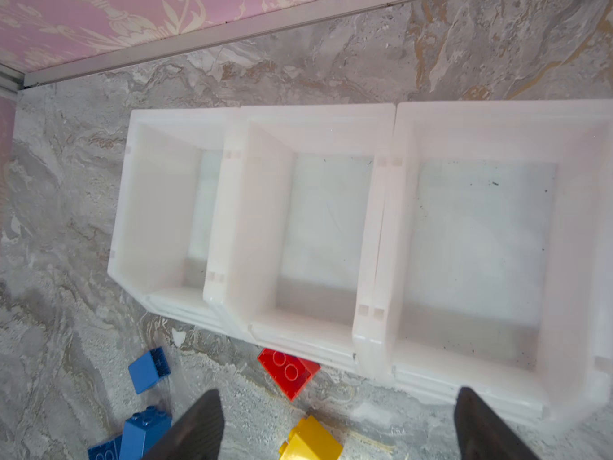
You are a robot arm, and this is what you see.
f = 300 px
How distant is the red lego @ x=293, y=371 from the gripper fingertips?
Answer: 191 mm
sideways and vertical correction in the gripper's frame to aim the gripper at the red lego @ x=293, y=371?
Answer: 36 mm to the left, then 137 mm down
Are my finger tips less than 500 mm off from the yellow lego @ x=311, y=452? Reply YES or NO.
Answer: YES
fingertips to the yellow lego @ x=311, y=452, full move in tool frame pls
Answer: 18 mm to the left, then 170 mm down, then 82 mm forward
